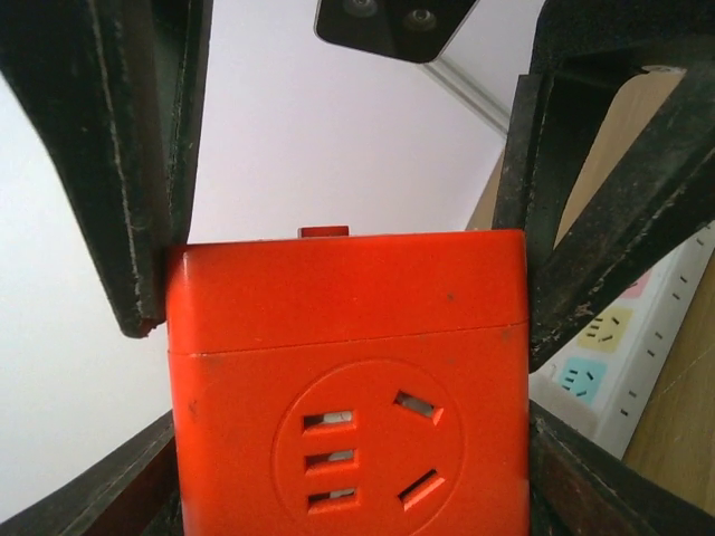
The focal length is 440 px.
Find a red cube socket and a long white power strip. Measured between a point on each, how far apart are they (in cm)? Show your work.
Red cube socket: at (349, 369), depth: about 6.5 cm
Long white power strip: at (597, 384), depth: about 27.9 cm
Offset across the image: about 16.6 cm
Depth offset = 27.9 - 6.5 = 21.4 cm
Distance = sqrt(offset across the image^2 + depth offset^2) = sqrt(16.6^2 + 21.4^2) = 27.1 cm
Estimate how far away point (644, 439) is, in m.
0.27
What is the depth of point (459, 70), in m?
0.70
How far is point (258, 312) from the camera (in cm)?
6.2
